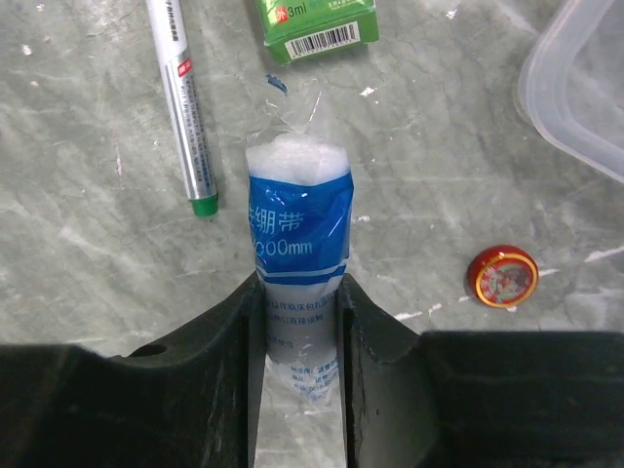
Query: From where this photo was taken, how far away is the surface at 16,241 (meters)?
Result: 0.158 m
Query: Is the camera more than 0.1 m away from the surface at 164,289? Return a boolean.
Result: true
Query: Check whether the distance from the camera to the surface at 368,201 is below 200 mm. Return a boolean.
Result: true
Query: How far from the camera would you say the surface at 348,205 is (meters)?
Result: 0.117 m
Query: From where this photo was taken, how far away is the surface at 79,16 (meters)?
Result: 0.129 m
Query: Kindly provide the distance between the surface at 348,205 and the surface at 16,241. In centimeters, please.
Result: 14.2 cm
